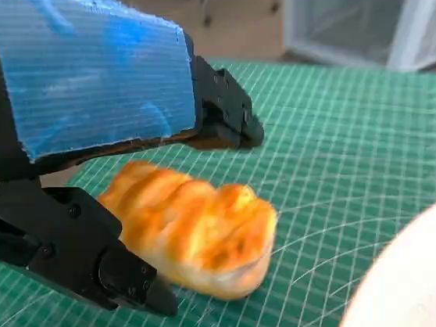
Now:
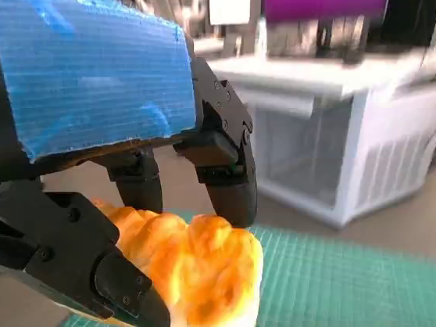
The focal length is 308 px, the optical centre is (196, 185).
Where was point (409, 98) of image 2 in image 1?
out of view
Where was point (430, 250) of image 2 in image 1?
out of view
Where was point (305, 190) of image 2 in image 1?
[352, 48]
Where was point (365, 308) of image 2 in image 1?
[410, 140]
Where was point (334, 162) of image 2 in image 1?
[392, 5]
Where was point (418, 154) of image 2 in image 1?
out of view
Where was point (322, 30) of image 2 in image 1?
out of view
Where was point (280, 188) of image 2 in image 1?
[322, 49]
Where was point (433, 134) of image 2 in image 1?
out of view
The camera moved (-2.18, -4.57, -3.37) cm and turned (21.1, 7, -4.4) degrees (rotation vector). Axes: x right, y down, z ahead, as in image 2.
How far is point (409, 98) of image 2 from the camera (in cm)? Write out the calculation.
Match in image 1: out of view, so can't triangulate
Estimated depth ≈ 133.0 cm
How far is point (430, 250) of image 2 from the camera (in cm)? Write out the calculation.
Match in image 1: out of view, so can't triangulate
Estimated depth ≈ 131.6 cm
